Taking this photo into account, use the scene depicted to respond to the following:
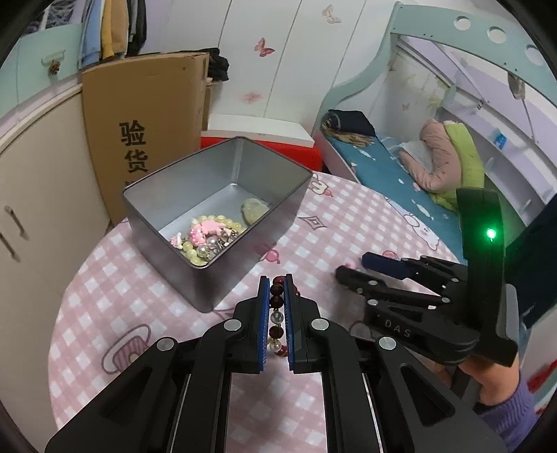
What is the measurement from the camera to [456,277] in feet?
0.444

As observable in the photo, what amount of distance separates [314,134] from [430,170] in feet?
2.877

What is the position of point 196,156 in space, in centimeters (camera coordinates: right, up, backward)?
(-7.1, 6.9, -17.8)

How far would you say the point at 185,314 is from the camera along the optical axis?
0.492 feet

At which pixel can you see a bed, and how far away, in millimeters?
(400, 181), 1134 millimeters

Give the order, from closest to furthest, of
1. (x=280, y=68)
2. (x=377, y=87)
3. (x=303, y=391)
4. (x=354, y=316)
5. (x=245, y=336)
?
(x=245, y=336) < (x=303, y=391) < (x=354, y=316) < (x=280, y=68) < (x=377, y=87)

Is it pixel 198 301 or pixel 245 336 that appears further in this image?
pixel 198 301

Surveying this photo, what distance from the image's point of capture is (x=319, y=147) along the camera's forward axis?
1.396 meters

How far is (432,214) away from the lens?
1.005m

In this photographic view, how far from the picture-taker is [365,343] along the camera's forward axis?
0.070 metres

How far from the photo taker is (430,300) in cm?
11.7

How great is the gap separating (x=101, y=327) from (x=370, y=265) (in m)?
0.265

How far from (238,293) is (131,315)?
0.310ft

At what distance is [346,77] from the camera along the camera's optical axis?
1168 millimetres

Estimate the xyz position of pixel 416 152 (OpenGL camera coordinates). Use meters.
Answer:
(1.017, 0.579, -1.231)

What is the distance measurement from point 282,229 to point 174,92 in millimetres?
629

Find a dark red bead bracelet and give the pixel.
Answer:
(276, 296)

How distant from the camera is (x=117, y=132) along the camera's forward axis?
1.843 ft

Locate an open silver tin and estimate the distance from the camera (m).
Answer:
[208,278], 0.118 m

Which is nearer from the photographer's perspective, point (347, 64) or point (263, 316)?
point (263, 316)
